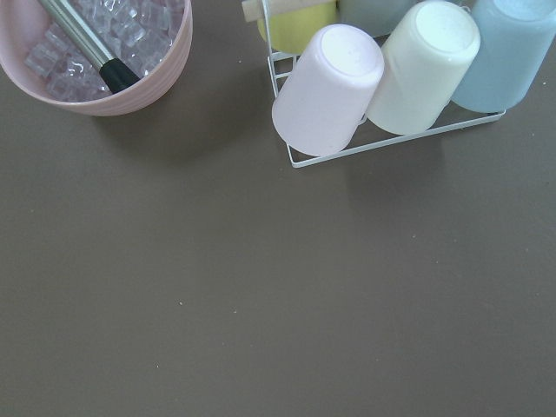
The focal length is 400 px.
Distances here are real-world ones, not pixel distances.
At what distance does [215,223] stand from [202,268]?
4.9cm

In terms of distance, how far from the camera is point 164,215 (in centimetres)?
43.6

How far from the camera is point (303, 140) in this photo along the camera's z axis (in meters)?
0.329

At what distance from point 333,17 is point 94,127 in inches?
11.39

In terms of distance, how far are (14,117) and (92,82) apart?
126 millimetres

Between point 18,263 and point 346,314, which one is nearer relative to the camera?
point 346,314

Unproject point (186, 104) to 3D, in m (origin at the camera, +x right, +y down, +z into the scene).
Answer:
(-0.104, -0.120, 0.458)

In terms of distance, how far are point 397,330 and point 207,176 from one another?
25.2 cm

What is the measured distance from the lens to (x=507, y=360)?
38.2 cm

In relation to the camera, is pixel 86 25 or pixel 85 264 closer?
pixel 86 25

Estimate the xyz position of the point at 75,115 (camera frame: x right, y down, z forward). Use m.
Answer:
(-0.235, -0.110, 0.467)

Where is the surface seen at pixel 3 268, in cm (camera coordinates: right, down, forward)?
(-30.0, 6.2, 44.0)

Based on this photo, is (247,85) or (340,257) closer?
(340,257)

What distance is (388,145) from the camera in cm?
43.0

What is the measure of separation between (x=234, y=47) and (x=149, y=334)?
33.0 cm

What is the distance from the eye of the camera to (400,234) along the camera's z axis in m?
0.412

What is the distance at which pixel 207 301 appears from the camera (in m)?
0.416

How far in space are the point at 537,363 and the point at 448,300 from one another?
97 mm

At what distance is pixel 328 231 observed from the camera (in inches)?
16.48

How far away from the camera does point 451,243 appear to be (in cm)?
40.6

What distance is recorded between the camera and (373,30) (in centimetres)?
36.7
